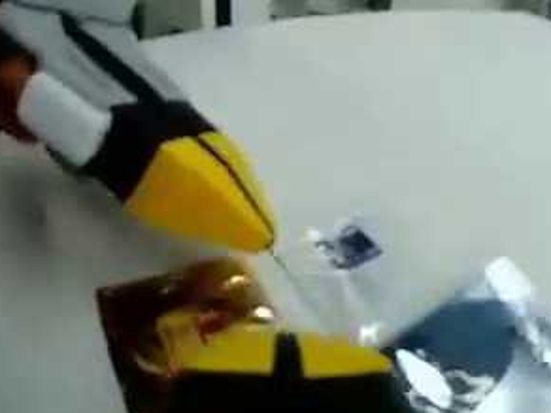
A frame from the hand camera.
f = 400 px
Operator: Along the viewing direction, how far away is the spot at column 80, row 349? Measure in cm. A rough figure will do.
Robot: I'd estimate 13 centimeters.
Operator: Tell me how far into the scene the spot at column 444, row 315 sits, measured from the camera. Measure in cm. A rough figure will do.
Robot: Roughly 14 centimeters from the viewpoint.
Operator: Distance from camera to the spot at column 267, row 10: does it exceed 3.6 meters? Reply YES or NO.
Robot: NO
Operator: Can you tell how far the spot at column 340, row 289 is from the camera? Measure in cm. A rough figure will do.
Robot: Maybe 16 centimeters.
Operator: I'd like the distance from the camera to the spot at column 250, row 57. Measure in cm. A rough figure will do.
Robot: It's about 38 centimeters away.
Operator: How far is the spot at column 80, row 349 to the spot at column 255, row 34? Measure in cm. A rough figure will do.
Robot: Around 41 centimeters.
